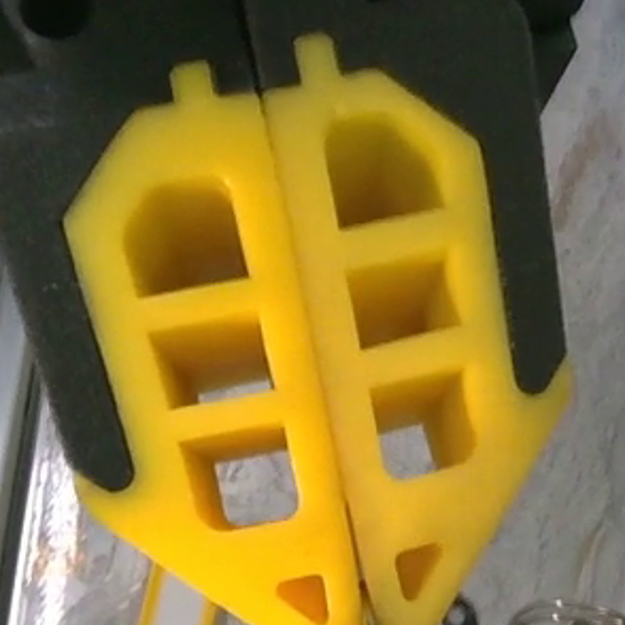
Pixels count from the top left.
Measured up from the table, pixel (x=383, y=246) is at 19.5 centimetres.
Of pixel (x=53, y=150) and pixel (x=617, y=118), pixel (x=617, y=118) is lower.
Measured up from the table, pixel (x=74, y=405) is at 18.8 centimetres.
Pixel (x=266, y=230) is 19.6 centimetres above the table.
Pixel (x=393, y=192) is 19.2 centimetres above the table.
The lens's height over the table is 26.0 centimetres.
